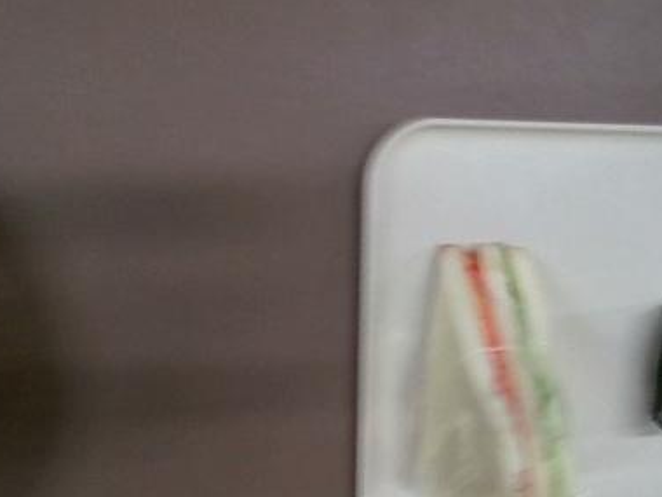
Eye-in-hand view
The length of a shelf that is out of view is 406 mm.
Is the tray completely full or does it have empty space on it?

The tray has empty space on it.

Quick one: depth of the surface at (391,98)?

35.0cm

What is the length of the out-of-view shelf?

406 mm

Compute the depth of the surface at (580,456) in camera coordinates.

38.5cm

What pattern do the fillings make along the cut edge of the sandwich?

Red and green stripes

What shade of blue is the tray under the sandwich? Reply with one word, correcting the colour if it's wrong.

White

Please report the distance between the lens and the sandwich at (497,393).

31.4cm

